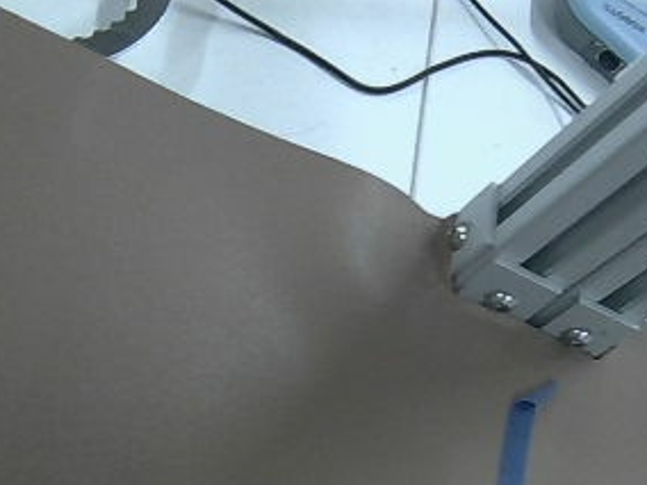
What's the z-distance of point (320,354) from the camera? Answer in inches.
12.3 inches
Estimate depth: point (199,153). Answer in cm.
32.8 centimetres
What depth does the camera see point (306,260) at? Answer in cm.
32.7 centimetres
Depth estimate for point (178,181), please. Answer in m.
0.319 metres
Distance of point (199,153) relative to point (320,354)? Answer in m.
0.071 metres
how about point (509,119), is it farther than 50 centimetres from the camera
yes
